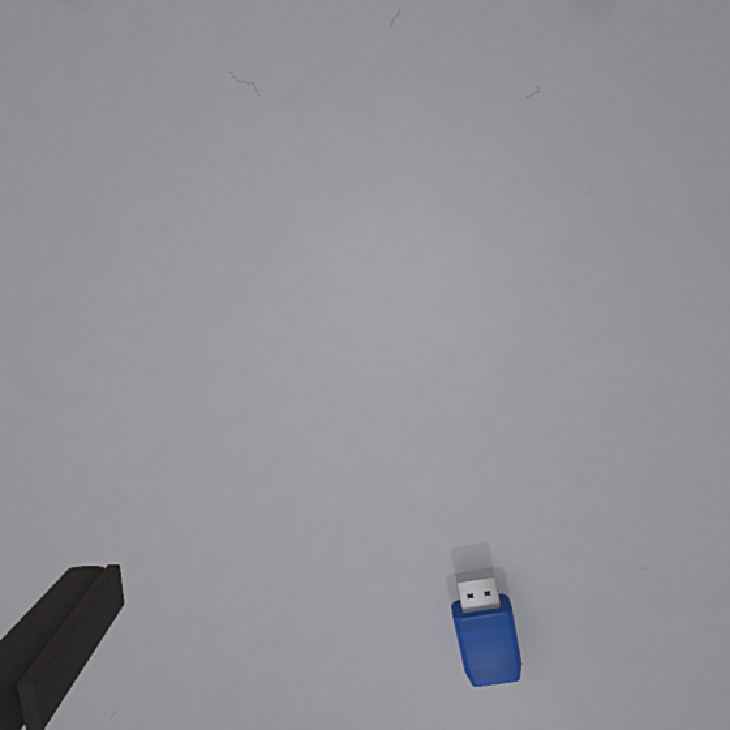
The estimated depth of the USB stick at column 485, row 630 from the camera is 0.17 metres.
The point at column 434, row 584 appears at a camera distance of 0.18 metres.
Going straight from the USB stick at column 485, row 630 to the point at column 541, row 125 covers 0.15 metres.
